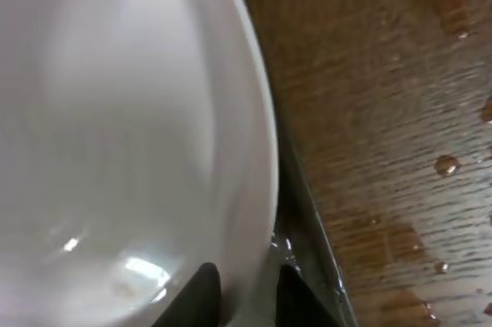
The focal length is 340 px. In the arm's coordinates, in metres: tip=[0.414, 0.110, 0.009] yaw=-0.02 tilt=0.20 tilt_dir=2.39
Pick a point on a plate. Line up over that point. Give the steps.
Plate: pixel (72, 128)
Spot straight below the gripper: (252, 248)
Offset right in the picture ≈ -0.063 m
Offset up in the picture ≈ 0.037 m
Picture right, in the arm's axes = (cos(yaw), sin(yaw)) = (cos(-0.02), sin(-0.02)) = (1.000, -0.020)
Picture up, in the arm's axes = (-sin(yaw), cos(yaw)) = (0.020, 1.000)
Move = offset right × picture right + offset up × picture up = -0.063 × (1.000, -0.020) + 0.037 × (0.020, 1.000) = (-0.062, 0.038) m
Target = tip + move = (0.414, 0.110) + (-0.062, 0.038) = (0.352, 0.148) m
Length of the move = √((-0.062)² + 0.038²) = 0.073 m
Already lined up (within 0.02 m)? 0.073 ≥ 0.02, so no
